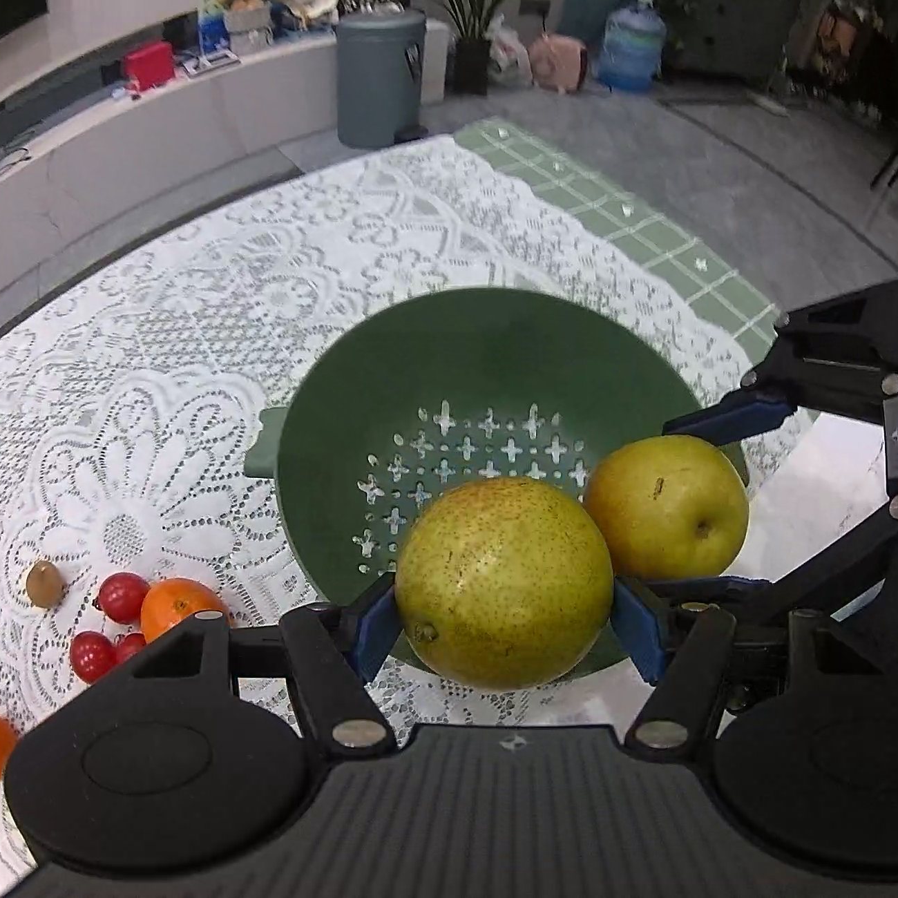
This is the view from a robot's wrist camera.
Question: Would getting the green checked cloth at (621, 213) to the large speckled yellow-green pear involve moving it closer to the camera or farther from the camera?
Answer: Closer.

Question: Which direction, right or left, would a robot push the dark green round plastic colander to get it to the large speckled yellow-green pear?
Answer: Right.

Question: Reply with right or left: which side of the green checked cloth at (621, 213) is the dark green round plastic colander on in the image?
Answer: Left.

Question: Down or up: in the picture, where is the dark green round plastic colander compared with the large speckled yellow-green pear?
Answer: Up.

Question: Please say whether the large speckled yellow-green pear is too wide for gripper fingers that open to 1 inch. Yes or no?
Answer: Yes.

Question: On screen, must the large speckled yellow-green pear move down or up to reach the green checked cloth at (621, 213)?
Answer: Up.

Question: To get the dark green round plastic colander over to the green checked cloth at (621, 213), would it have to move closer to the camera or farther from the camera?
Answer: Farther.

